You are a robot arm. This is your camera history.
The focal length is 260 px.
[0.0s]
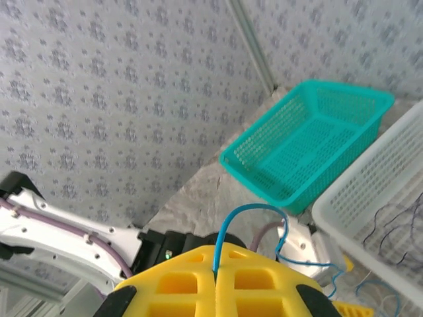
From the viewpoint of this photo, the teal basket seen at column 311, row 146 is 687 millimeters away.
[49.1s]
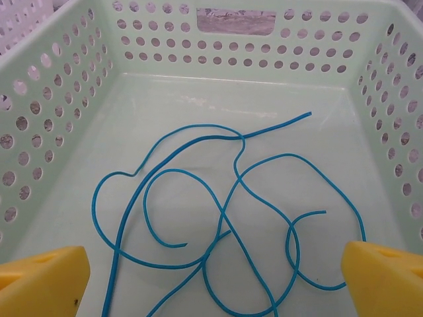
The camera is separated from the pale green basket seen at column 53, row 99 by 176 millimeters.
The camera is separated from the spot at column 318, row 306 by 137 millimeters.
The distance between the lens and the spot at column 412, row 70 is 170 millimeters.
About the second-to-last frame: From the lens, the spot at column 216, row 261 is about 75 millimeters away.
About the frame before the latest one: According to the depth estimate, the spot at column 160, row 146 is 831 millimeters from the camera.
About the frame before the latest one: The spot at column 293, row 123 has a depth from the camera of 743 millimeters.
